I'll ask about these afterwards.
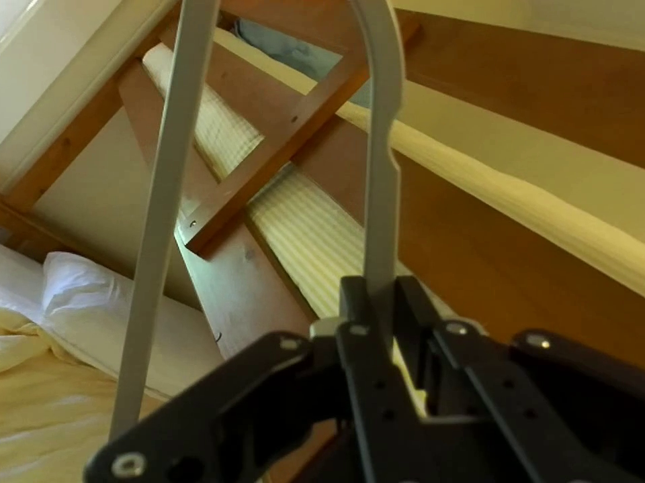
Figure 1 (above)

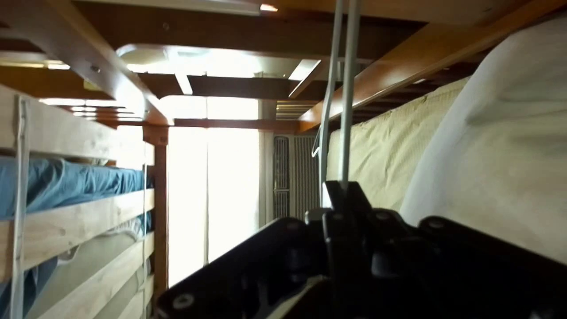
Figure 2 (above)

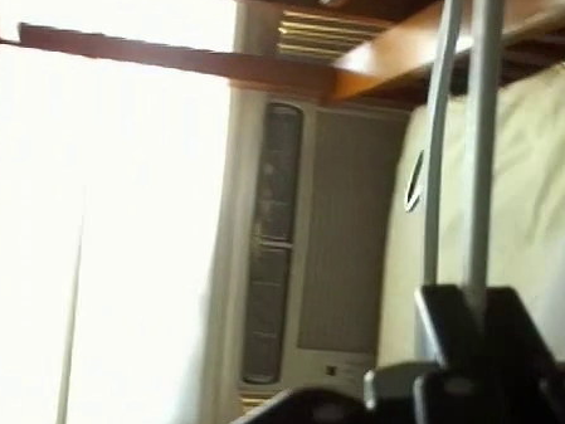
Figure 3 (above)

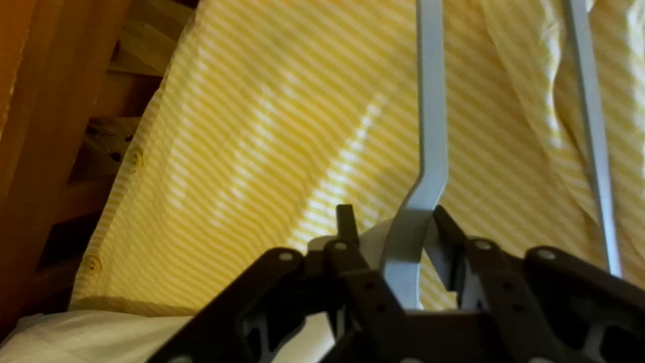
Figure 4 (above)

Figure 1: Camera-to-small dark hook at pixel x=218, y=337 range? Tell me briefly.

Looks like 469 millimeters.

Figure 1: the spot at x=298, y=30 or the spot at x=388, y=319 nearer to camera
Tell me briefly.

Looks like the spot at x=388, y=319.

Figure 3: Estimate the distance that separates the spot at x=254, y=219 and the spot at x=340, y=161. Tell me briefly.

approx 173 millimeters

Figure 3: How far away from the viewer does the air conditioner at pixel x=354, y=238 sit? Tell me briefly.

About 1551 millimeters from the camera.

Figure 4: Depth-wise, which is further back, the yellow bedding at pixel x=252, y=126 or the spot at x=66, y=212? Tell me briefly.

The farther one is the spot at x=66, y=212.

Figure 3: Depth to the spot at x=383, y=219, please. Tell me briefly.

1557 millimeters.

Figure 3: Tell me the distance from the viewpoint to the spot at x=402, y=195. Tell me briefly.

It's 1483 millimeters away.

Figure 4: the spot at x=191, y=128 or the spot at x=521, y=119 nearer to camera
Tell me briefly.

The spot at x=521, y=119 is closest.

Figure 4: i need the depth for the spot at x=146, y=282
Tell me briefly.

Its depth is about 308 millimeters.

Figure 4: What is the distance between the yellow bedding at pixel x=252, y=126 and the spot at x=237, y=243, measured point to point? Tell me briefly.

I'd say 88 millimeters.

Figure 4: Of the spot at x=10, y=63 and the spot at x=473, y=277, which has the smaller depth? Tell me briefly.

That's the spot at x=473, y=277.

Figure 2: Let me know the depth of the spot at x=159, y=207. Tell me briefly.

1196 millimeters from the camera.

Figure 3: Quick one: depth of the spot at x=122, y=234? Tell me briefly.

Estimated at 1488 millimeters.

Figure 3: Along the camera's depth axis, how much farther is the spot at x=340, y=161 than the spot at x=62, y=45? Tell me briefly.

The gap is 211 millimeters.

